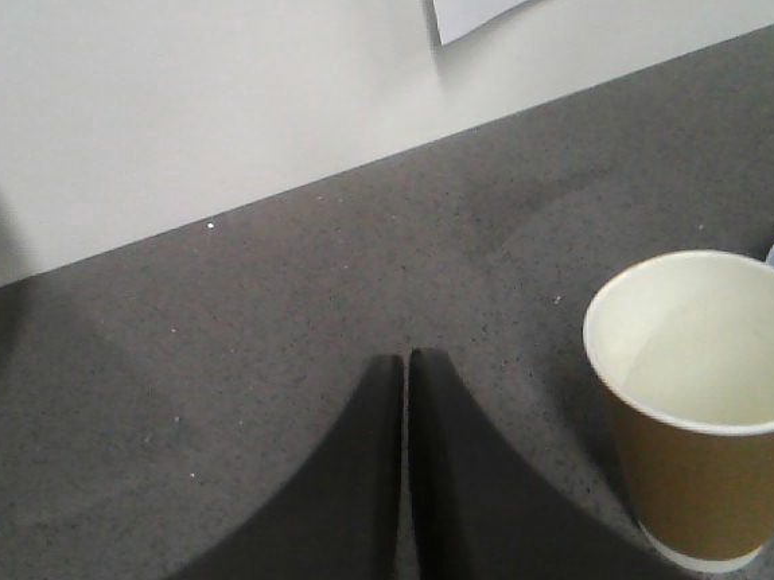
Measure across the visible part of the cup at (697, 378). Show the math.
True size: about 12.9 cm
Edge pixels: (636, 518), (751, 259)
Size in pixels = sqrt((751 - 636)^2 + (518 - 259)^2) = 283 px
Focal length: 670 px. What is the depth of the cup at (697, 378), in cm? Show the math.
Distance from the camera = focal length * true size / size in pixels = 670 * 12.9 / 283 = 30.5 cm
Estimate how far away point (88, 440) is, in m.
0.441
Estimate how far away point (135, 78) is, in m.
0.564
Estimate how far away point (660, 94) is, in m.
0.617
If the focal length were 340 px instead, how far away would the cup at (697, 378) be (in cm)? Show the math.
Distance from the camera = focal length * true size / size in pixels = 340 * 12.9 / 283 = 15.5 cm
